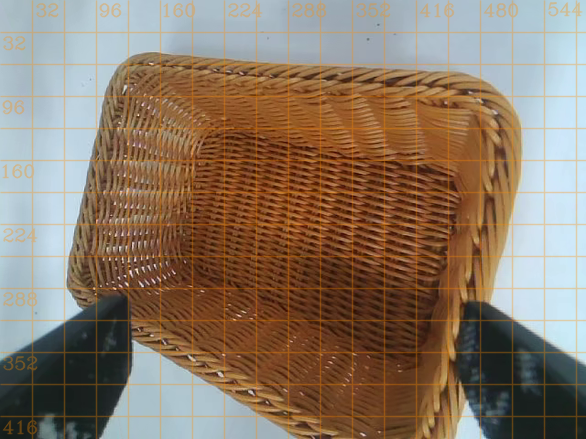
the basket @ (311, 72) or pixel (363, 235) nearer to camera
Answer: basket @ (311, 72)
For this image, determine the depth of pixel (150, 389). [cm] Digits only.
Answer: 41.4
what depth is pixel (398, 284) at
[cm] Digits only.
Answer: 29.4
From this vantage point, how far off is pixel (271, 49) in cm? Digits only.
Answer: 36.9
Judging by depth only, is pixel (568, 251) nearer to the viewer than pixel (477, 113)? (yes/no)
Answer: No.
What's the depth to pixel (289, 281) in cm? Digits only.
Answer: 33.8
